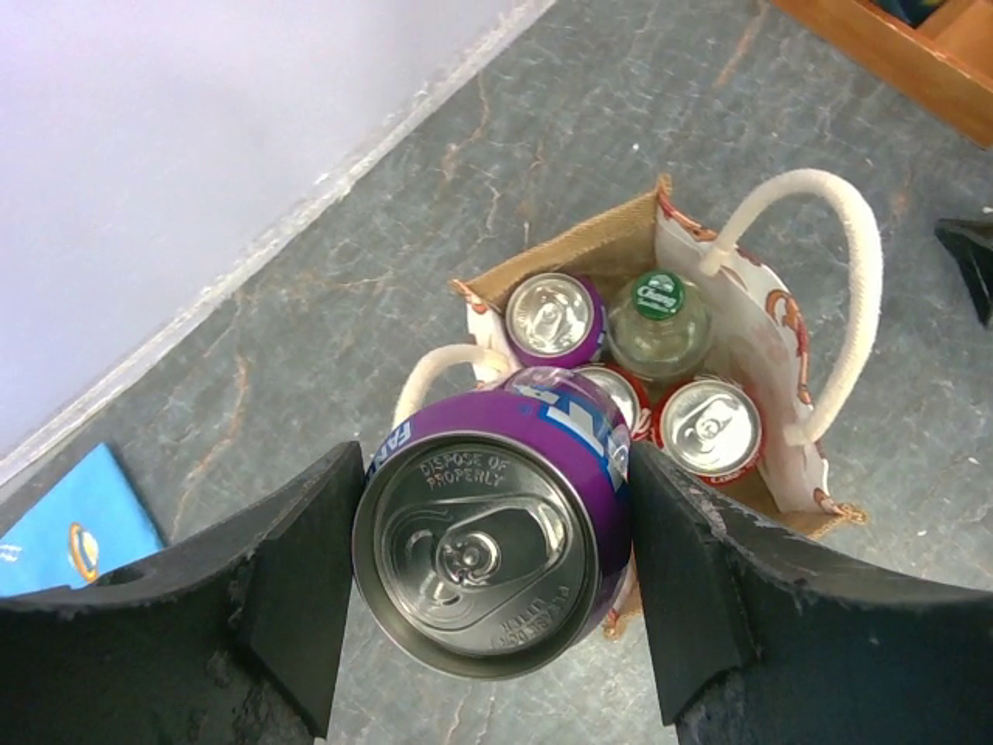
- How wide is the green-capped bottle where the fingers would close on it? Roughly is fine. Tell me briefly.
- roughly 2 inches
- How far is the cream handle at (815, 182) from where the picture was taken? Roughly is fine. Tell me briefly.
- Close to 9 inches.
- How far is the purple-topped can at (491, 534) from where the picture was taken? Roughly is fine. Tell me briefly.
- Approximately 5 inches.
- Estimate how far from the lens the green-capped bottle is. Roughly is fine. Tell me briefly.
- 12 inches or so.
